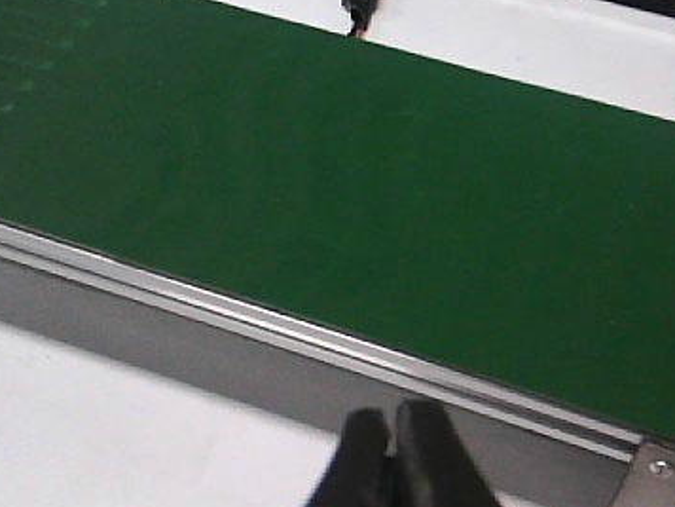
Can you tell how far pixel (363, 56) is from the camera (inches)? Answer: ~15.9 inches.
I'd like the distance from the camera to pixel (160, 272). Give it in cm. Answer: ~32.9 centimeters.
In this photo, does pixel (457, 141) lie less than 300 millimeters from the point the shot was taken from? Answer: Nope.
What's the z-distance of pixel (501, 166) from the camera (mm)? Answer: ~364 millimeters.
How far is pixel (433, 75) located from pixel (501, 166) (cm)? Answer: ~5.8 centimeters.
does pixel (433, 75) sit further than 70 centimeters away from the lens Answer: Nope.
